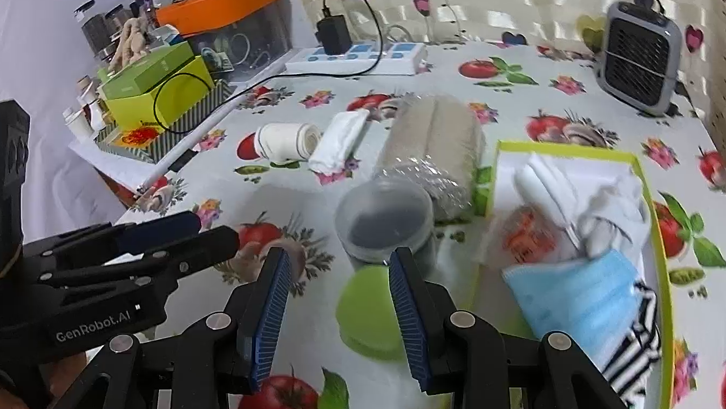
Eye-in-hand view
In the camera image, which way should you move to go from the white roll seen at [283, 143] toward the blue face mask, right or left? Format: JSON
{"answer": "right"}

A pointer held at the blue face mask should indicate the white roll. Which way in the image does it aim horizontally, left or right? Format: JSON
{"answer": "left"}

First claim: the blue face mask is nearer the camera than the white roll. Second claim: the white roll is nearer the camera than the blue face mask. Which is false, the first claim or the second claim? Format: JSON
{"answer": "the second claim"}

